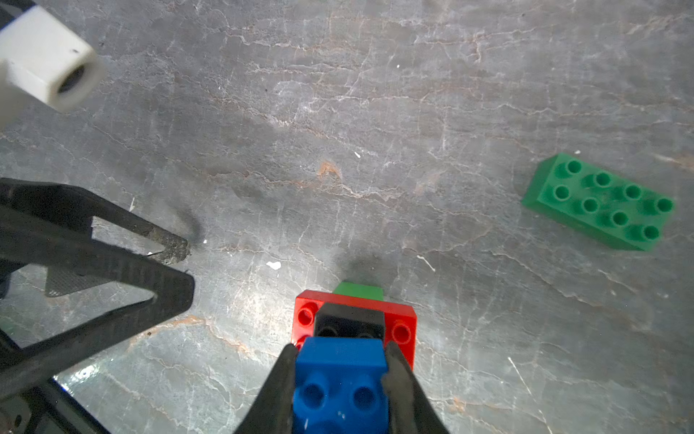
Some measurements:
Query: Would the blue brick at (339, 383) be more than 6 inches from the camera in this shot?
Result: no
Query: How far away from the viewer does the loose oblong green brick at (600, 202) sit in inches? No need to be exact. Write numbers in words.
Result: six inches
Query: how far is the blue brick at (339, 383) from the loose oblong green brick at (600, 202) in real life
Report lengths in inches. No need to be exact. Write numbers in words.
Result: seven inches
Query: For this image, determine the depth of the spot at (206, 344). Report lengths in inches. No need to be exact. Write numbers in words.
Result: eight inches
